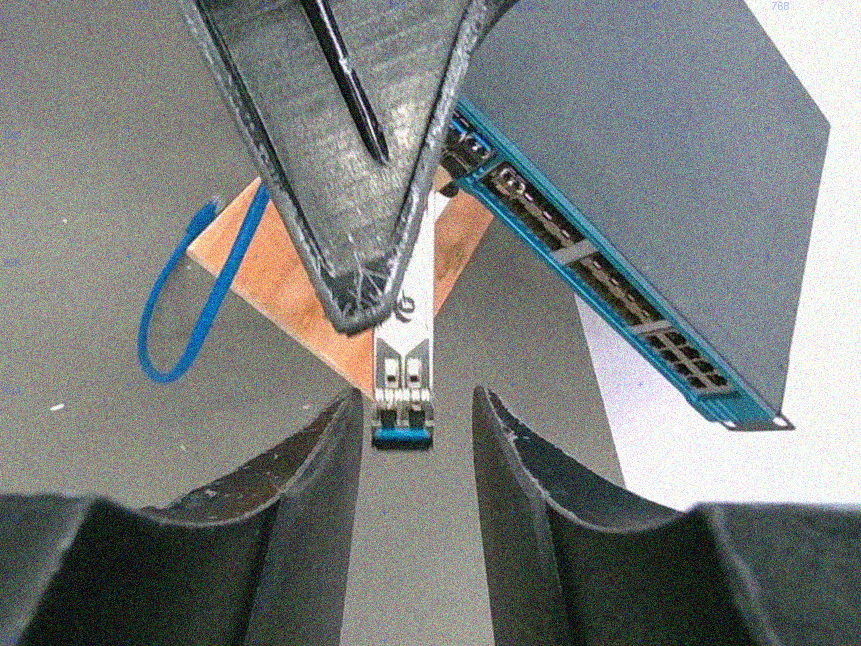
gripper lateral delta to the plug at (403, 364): Left: 0.2 centimeters
